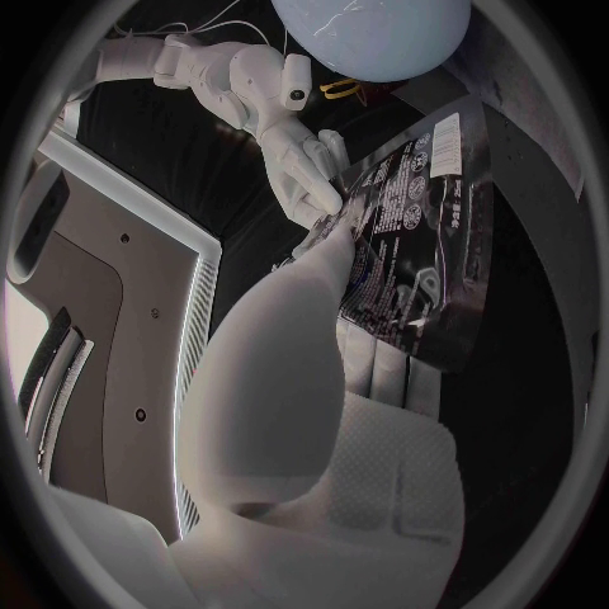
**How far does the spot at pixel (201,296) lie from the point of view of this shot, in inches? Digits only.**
48.5

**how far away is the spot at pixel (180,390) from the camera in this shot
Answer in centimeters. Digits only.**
93.8

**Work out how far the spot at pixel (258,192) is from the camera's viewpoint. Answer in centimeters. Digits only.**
117.4

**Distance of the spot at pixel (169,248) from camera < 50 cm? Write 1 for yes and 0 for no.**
0

